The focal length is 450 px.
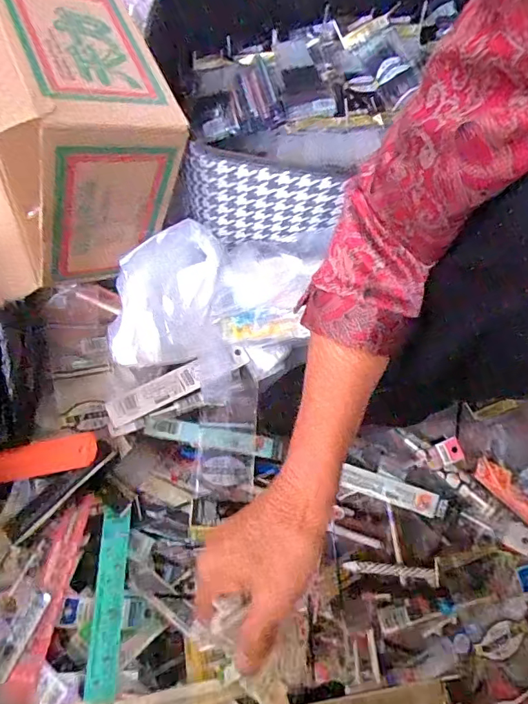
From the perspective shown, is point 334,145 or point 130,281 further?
point 334,145

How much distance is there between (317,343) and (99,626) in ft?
1.093

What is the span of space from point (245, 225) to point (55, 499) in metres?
0.346

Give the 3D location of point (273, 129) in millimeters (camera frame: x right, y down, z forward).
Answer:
(12, -274, 559)

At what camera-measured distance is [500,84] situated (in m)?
0.162

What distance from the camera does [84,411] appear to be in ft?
1.623

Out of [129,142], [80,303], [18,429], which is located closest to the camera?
[129,142]

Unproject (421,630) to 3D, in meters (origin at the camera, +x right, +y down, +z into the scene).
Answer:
(0.159, 0.280, 0.458)

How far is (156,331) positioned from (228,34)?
16.65 inches

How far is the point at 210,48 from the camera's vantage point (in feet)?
2.005

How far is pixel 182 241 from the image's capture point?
499 mm

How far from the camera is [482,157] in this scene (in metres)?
0.172

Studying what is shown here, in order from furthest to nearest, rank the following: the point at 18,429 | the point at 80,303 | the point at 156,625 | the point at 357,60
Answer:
the point at 357,60 > the point at 80,303 > the point at 18,429 > the point at 156,625

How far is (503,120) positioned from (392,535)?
43.8 cm

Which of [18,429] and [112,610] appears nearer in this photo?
[112,610]

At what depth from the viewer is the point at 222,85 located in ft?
1.965

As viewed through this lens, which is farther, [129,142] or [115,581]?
[115,581]

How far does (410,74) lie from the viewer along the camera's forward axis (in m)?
0.583

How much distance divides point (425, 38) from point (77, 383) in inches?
26.07

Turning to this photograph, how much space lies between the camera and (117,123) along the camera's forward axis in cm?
37.5

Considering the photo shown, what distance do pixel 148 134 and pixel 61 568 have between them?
0.408 metres

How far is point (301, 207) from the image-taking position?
1.548 feet

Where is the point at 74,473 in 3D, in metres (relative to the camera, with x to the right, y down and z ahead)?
(-0.192, 0.123, 0.460)
